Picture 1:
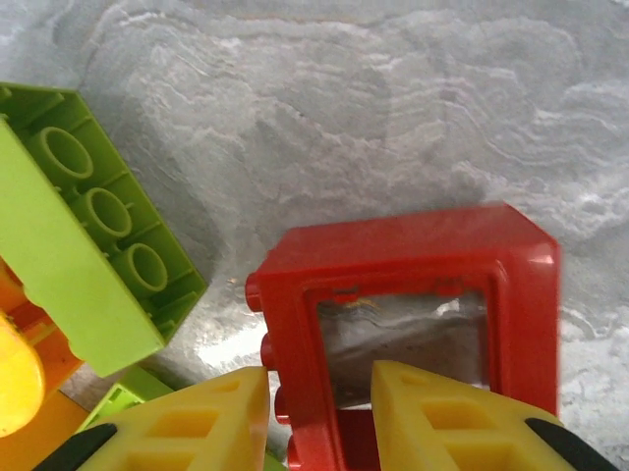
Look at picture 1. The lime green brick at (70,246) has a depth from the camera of 77 millimeters.
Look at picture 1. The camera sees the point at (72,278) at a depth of 79 millimeters.
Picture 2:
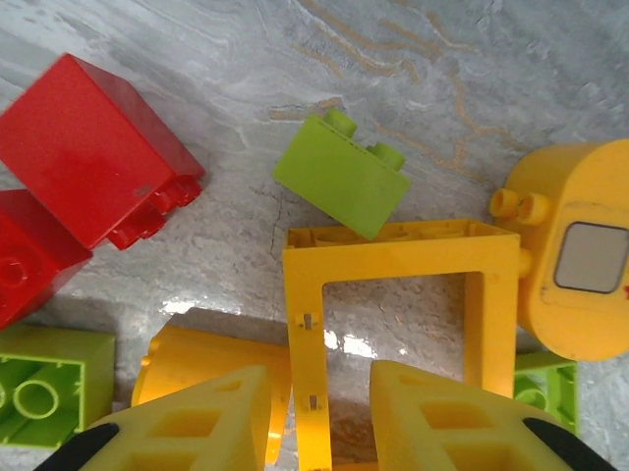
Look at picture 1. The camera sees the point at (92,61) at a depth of 96 millimeters.
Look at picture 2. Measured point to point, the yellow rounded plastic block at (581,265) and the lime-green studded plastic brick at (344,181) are 69 millimeters apart.
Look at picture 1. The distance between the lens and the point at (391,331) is 116 millimeters.
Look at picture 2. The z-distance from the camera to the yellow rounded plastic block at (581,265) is 103 millimeters.
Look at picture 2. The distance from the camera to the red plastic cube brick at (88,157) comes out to 95 millimeters.
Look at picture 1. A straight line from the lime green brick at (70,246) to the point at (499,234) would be 88 millimeters long.
